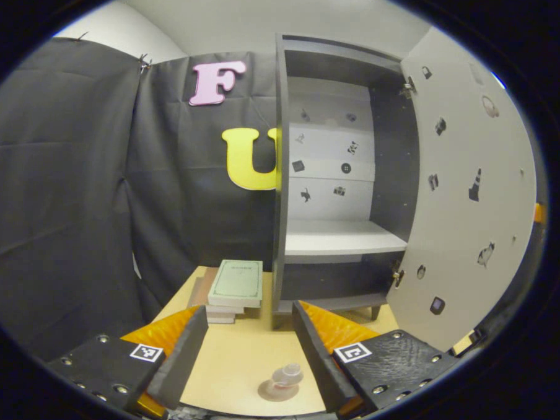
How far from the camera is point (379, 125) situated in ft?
2.01

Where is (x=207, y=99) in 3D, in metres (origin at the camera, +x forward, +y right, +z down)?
(0.785, -0.332, -0.624)

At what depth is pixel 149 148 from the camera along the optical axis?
29.62 inches

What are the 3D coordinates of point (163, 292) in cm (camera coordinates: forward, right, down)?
(90.4, -65.3, 55.0)

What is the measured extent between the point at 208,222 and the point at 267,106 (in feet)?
2.24

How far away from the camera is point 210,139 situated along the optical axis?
0.81 metres

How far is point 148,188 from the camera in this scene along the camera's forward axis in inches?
30.84

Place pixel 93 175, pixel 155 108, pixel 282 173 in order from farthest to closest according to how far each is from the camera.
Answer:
pixel 155 108 > pixel 93 175 > pixel 282 173

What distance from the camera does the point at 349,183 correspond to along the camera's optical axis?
28.04 inches

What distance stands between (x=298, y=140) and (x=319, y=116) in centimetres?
13.6

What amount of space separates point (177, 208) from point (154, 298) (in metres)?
0.66

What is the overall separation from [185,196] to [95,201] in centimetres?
43.7

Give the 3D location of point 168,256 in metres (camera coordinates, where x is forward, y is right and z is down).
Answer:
(0.863, -0.556, 0.276)

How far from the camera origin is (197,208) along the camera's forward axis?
85.3 centimetres

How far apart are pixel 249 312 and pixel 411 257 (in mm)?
571

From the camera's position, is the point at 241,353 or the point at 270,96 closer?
the point at 241,353

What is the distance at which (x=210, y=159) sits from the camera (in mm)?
821

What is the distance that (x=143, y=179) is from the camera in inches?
30.20

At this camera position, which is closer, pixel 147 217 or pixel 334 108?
pixel 334 108

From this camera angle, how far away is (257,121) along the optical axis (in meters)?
0.82

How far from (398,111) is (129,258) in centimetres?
130.1

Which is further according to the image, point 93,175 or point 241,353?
point 93,175

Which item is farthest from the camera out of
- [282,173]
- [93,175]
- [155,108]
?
[155,108]
